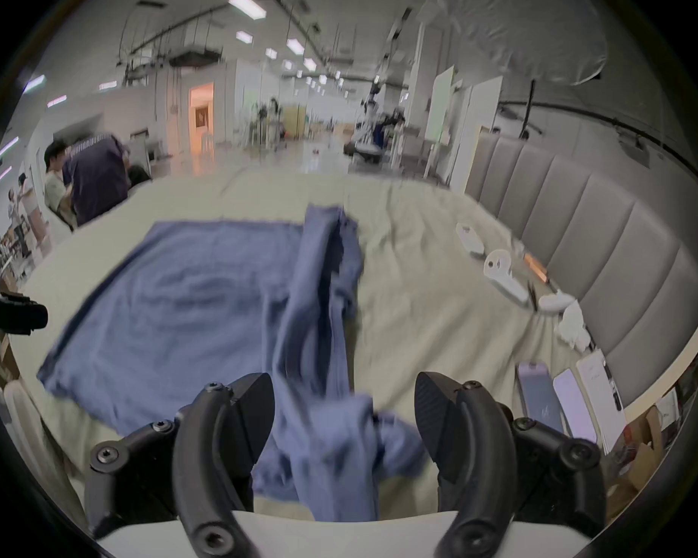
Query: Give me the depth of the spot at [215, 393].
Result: Close to 0.067 m.
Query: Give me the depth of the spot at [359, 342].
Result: Close to 0.281 m.
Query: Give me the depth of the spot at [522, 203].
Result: Close to 0.541 m.
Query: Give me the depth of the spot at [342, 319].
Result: Close to 0.309 m.
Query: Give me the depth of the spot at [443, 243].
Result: Close to 0.531 m.
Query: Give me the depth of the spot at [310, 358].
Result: Close to 0.247 m.
